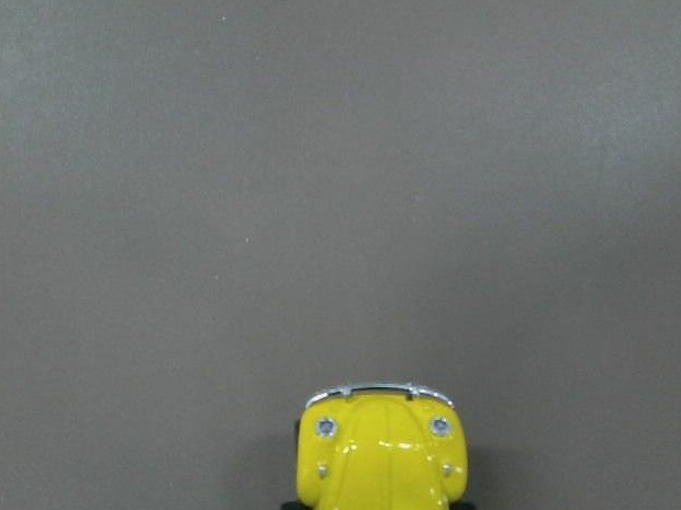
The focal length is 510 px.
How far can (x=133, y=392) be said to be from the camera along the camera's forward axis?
0.208m

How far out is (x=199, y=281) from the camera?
0.213 meters

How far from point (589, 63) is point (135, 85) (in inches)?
7.91

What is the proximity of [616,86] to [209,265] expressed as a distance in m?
0.200

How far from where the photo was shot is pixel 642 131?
23.2 cm

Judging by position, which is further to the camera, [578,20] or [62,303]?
[578,20]

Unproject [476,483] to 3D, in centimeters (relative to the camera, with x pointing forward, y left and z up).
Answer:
(21.6, -5.7, -9.7)

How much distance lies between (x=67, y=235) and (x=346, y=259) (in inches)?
4.56

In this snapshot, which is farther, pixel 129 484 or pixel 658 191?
pixel 658 191

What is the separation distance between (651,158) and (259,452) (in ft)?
0.711

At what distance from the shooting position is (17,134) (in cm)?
21.1

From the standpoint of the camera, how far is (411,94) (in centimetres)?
22.4

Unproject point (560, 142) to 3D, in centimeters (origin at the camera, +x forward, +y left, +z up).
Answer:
(22.9, -9.9, 5.1)

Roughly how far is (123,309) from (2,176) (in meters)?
0.074

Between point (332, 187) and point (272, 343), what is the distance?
0.071 metres

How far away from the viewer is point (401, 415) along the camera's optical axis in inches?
5.69

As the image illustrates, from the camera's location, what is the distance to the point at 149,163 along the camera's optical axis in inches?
8.45

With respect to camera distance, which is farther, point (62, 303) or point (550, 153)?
point (550, 153)

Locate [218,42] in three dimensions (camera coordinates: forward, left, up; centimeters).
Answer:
(21.9, 5.2, 9.1)

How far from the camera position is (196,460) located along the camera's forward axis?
0.208 m

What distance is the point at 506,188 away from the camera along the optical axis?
0.226 meters
